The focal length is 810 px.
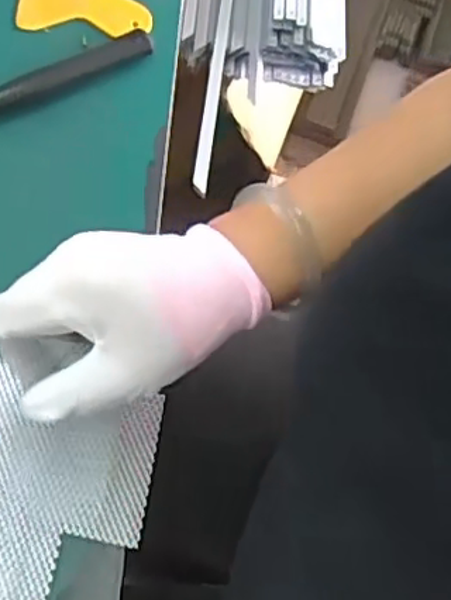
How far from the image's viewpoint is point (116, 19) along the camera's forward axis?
58.6 centimetres

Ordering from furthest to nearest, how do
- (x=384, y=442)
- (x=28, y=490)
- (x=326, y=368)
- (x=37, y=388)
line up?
(x=28, y=490), (x=37, y=388), (x=326, y=368), (x=384, y=442)

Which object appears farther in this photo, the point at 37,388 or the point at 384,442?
the point at 37,388

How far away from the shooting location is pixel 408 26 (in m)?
1.329

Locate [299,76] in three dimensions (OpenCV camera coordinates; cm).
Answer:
(7.5, -22.9, 82.1)

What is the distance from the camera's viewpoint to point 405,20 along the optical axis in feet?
4.354

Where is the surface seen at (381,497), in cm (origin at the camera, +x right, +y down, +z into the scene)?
(5.1, 6.5, 28.7)

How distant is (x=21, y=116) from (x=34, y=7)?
0.096m

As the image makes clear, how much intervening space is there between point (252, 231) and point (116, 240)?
7.2 cm

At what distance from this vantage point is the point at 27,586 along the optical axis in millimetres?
432

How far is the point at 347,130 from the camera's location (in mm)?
1310

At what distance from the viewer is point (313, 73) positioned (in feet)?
2.688

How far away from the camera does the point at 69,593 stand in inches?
17.19

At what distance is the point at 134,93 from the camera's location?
1.903 ft

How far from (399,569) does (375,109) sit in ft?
3.743

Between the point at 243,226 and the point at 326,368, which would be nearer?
the point at 326,368

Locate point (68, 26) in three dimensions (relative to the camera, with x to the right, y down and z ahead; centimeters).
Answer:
(-11.7, -20.6, 57.9)

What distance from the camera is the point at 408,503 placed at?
277 millimetres

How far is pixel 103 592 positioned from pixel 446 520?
23.6cm

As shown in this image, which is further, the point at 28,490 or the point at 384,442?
the point at 28,490

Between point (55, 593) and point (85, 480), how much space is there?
0.058 meters

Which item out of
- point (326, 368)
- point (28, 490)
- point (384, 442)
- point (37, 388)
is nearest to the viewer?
point (384, 442)

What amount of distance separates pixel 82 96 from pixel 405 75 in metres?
0.909
